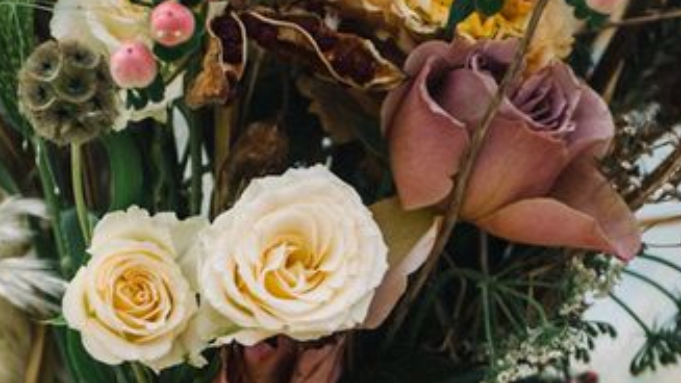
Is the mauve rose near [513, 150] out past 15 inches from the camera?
yep
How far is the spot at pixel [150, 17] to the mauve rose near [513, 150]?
about 4.1 inches
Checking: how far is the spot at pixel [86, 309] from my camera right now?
about 28.0 inches
